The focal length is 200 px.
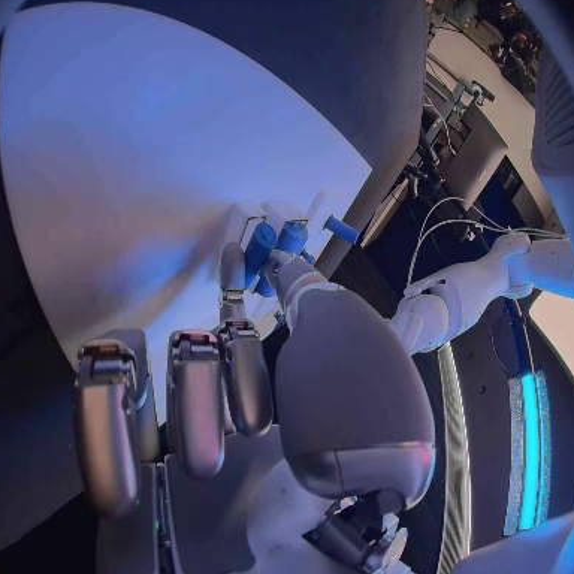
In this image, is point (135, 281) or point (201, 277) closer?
point (135, 281)

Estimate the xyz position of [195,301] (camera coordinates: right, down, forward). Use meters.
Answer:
(-0.072, 0.008, 0.148)

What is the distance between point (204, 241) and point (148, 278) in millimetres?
38

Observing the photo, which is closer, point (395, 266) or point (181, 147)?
point (181, 147)

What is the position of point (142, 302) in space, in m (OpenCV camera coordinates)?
(-0.086, 0.006, 0.101)

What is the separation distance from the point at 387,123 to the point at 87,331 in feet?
1.202

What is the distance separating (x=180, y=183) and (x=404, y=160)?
659 mm

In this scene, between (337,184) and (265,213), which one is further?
(337,184)

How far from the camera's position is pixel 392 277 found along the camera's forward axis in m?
2.104

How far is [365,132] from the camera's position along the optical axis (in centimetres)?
20.4

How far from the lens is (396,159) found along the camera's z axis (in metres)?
0.430

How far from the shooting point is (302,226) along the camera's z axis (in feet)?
0.547

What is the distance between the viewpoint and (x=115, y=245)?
68 millimetres

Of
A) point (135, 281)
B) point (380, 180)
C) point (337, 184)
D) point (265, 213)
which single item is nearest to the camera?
point (135, 281)

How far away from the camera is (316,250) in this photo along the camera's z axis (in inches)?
12.95

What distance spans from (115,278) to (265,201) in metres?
0.106

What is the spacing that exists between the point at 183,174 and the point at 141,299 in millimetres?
64

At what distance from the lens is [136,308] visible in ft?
0.325

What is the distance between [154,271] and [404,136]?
1.599ft

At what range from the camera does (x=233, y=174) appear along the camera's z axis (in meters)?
0.104

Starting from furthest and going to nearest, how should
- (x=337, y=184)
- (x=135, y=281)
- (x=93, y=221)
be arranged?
(x=337, y=184)
(x=135, y=281)
(x=93, y=221)

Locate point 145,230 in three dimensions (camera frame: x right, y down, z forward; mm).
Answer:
(-65, -23, 79)

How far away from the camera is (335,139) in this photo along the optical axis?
0.166m
